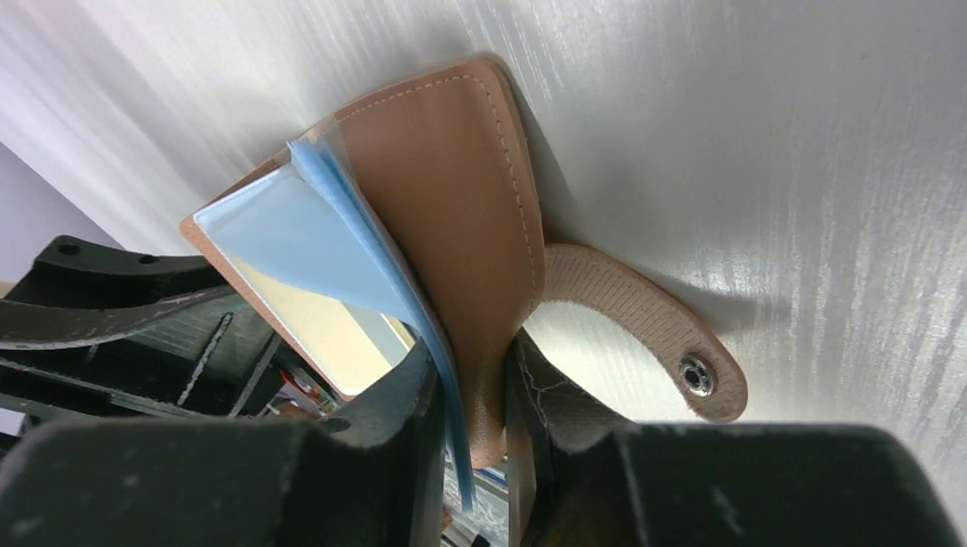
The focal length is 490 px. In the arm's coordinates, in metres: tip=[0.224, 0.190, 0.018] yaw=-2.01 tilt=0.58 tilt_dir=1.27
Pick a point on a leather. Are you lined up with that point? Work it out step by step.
Leather: pixel (431, 131)
Where the gripper would land: (505, 290)
Error right in the picture ≈ -0.015 m
Error up in the picture ≈ 0.065 m
Picture right, in the arm's axes = (cos(yaw), sin(yaw)) = (cos(-2.01), sin(-2.01)) = (-0.425, -0.905)
Picture up, in the arm's axes = (-sin(yaw), cos(yaw)) = (0.905, -0.425)
Move = error right * picture right + error up * picture up = -0.015 * (-0.425, -0.905) + 0.065 * (0.905, -0.425) = (0.065, -0.014) m
New position = tip + move = (0.224, 0.190) + (0.065, -0.014) = (0.289, 0.176) m
Distance to move = sqrt(0.065^2 + (-0.014)^2) = 0.066 m
Lined up (within 0.02 m)? 0.066 >= 0.02, so no
